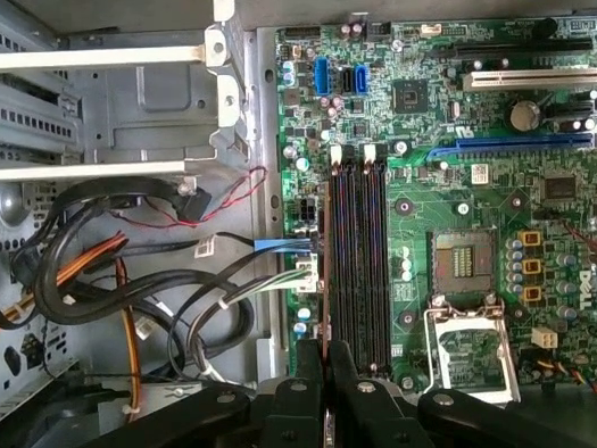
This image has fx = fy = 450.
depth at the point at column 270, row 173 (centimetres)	30.0
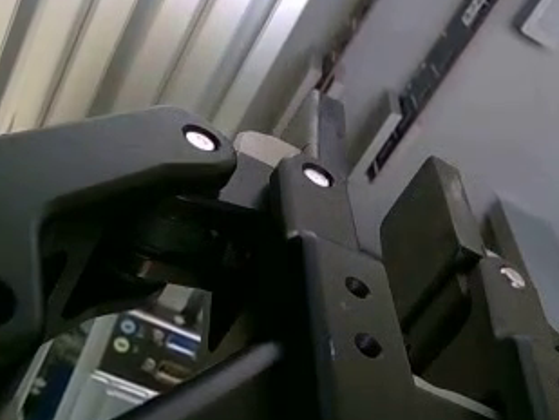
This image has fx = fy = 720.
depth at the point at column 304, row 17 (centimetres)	28.0
